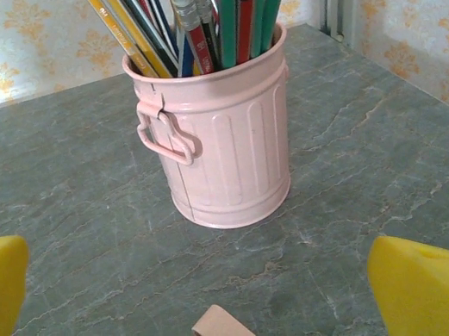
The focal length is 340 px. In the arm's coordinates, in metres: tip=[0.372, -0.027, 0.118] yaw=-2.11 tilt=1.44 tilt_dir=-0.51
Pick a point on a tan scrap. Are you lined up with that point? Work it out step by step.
Tan scrap: at (215, 322)
Where the gripper would land, going straight down: below the picture
Error right in the picture ≈ -0.010 m
Error up in the picture ≈ 0.022 m
Picture right, in the arm's axes = (cos(yaw), sin(yaw)) = (cos(-2.11), sin(-2.11)) = (-0.513, -0.858)
Picture up, in the arm's axes = (-sin(yaw), cos(yaw)) = (0.858, -0.513)
Move = error right * picture right + error up * picture up = -0.010 * (-0.513, -0.858) + 0.022 * (0.858, -0.513) = (0.024, -0.003) m
Target = tip + move = (0.372, -0.027) + (0.024, -0.003) = (0.396, -0.030) m
Length of the move = sqrt(0.024^2 + (-0.003)^2) = 0.024 m
Lined up (within 0.02 m)? 0.024 >= 0.02, so no
